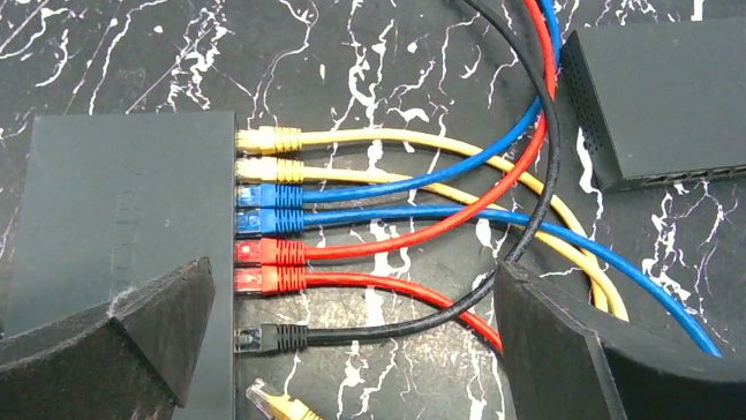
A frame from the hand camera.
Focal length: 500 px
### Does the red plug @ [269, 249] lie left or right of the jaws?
left

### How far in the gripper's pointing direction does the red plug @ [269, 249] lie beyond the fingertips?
64mm

